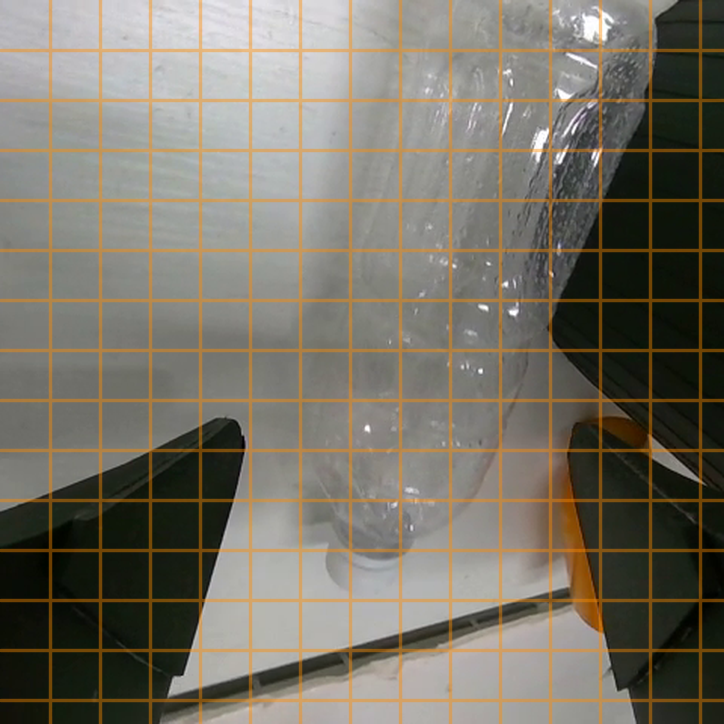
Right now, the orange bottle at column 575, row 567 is 9 inches from the gripper tips.
